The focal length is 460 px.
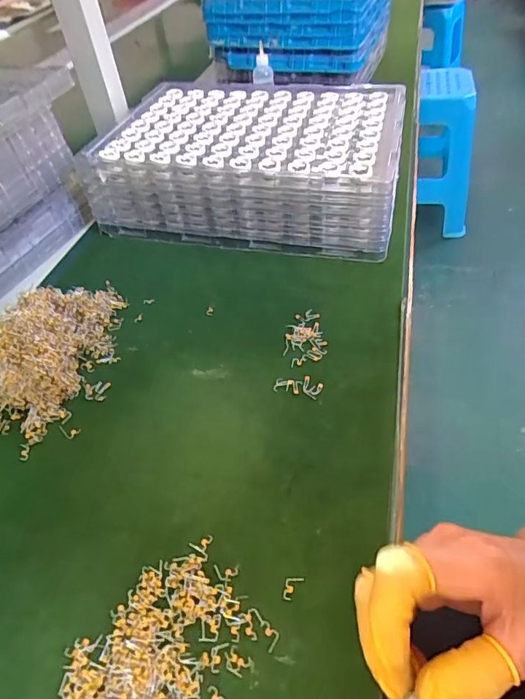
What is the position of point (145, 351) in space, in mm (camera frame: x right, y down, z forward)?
(-110, 2, 435)

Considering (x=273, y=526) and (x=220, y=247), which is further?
(x=220, y=247)

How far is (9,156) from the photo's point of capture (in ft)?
1.554

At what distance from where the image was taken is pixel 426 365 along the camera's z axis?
1.290m

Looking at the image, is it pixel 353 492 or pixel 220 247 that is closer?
pixel 353 492

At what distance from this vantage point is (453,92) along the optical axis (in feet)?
4.852

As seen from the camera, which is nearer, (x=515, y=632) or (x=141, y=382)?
(x=515, y=632)

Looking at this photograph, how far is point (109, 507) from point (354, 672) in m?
0.185

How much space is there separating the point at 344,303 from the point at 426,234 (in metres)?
1.288

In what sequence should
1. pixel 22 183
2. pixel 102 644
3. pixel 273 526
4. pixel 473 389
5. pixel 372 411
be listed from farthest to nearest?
pixel 473 389, pixel 22 183, pixel 372 411, pixel 273 526, pixel 102 644

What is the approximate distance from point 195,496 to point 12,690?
14.5 cm

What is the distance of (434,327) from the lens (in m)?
1.395

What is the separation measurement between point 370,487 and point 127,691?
7.41 inches

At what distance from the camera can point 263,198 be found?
47.6 centimetres

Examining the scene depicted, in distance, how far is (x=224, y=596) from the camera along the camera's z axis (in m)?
0.290

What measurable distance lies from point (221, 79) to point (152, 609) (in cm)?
89.0

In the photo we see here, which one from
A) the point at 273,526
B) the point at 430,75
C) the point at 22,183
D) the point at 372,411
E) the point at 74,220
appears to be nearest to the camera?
the point at 273,526

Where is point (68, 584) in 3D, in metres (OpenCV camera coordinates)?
(-0.125, 0.151, 0.301)

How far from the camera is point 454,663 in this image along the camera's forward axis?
8.53 inches

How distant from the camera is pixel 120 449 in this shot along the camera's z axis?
363 millimetres

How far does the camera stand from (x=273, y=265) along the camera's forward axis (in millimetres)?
513

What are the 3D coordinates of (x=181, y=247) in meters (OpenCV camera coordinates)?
(-0.095, -0.121, 0.542)

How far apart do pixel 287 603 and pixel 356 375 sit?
0.601ft
